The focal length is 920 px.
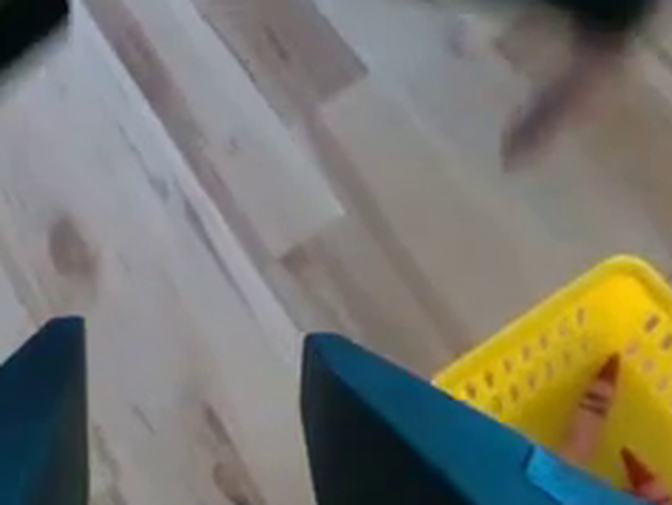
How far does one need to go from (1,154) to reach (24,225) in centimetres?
4.2

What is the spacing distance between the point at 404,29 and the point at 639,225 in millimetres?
125

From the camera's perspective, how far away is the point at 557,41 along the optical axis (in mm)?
400

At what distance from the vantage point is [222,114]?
411 mm

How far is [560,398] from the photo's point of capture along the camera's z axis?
0.348 meters

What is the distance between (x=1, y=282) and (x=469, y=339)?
7.90 inches

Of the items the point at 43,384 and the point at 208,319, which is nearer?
the point at 43,384

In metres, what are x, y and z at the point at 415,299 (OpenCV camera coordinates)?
(0.028, 0.018, 0.371)

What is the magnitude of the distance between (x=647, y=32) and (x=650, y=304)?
0.139 m

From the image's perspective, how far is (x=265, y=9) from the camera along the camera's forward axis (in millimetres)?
426

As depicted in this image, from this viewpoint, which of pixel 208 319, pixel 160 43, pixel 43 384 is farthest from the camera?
pixel 160 43

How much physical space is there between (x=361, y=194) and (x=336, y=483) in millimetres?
295

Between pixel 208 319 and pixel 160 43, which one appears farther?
pixel 160 43

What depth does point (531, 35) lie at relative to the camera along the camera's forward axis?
402 millimetres

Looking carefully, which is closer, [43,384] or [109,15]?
[43,384]

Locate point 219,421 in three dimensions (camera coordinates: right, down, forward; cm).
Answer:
(-4.7, 6.6, 36.4)

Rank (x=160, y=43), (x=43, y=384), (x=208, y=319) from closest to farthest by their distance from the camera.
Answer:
(x=43, y=384)
(x=208, y=319)
(x=160, y=43)

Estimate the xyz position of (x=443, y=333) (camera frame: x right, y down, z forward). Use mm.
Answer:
(38, 30, 365)

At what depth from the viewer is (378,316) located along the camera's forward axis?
0.371 m

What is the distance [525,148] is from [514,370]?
0.102m

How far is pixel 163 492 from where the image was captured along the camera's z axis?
357 mm

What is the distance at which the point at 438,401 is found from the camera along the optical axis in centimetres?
9.0

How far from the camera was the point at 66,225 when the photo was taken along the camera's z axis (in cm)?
40.2
